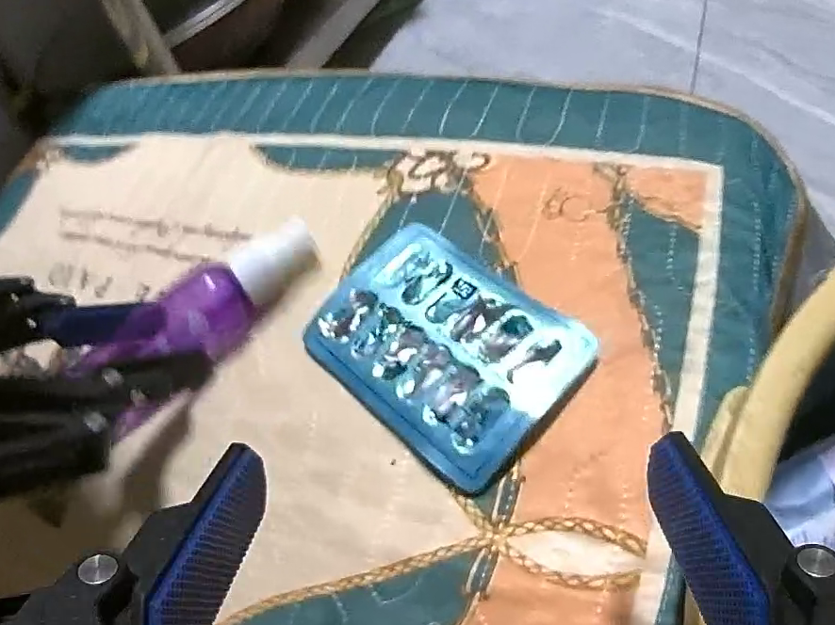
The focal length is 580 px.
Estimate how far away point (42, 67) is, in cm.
48.8
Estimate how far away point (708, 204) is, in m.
0.22
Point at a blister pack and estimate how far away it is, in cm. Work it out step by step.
Location: (452, 356)
Edges: (382, 422), (505, 282)
Size in the image = √((505 - 382)² + (422 - 282)²) = 186 px
Physical size ≈ 6.7 cm
Distance = focal length × physical size / size in the image = 580 × 6.7 / 186 = 20.9 cm
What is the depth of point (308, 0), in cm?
63.3
